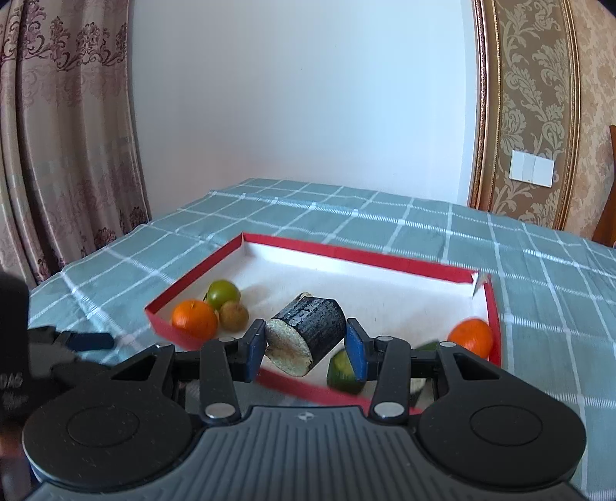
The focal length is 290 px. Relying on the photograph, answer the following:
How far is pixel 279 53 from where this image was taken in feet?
2.459

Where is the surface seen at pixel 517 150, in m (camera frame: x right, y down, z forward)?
(0.632, -0.317, 0.644)

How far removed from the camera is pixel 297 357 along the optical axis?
0.403ft

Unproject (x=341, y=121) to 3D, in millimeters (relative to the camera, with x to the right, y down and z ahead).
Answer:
(111, -419, 818)

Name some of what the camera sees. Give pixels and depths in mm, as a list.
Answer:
- dark eggplant chunk (308,332): 121 mm

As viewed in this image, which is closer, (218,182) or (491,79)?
(491,79)

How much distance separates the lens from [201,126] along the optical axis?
2.991 feet

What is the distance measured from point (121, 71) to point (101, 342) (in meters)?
1.130

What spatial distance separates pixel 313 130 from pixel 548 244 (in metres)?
0.729

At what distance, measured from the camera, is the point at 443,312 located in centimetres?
28.5

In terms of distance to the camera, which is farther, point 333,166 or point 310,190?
point 333,166

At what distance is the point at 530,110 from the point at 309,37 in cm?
71.4

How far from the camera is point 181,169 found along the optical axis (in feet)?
3.288

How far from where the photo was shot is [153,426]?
1.83 inches

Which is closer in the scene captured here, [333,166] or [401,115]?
[401,115]

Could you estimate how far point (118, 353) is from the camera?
24.1cm

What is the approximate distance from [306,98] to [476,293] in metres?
0.768

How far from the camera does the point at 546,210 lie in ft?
2.268
